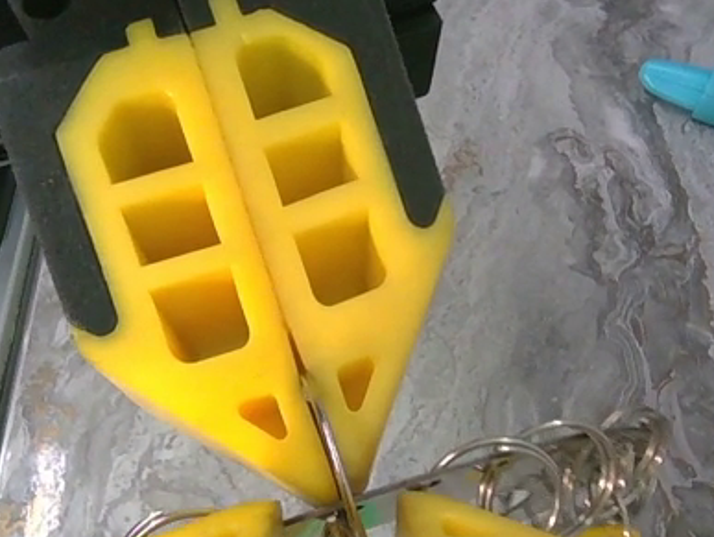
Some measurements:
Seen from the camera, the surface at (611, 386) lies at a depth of 0.315 m.
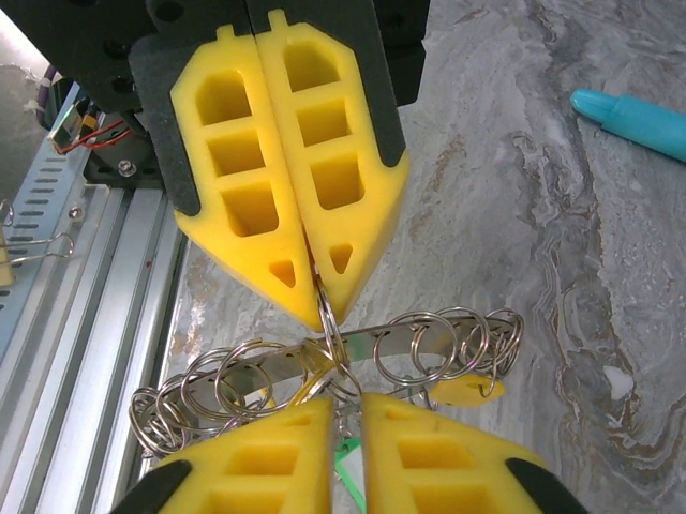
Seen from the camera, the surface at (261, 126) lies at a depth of 0.086 m.
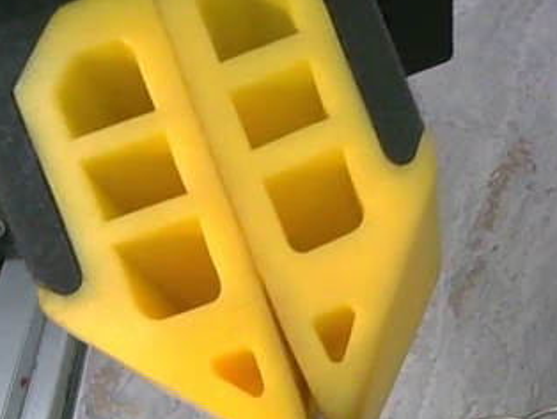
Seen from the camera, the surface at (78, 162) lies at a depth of 0.088 m.
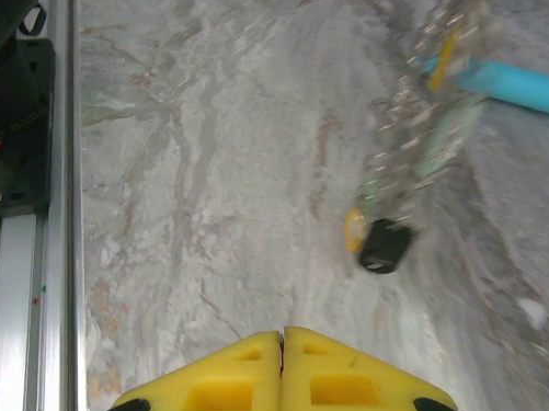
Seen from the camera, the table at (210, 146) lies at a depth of 0.354 m.
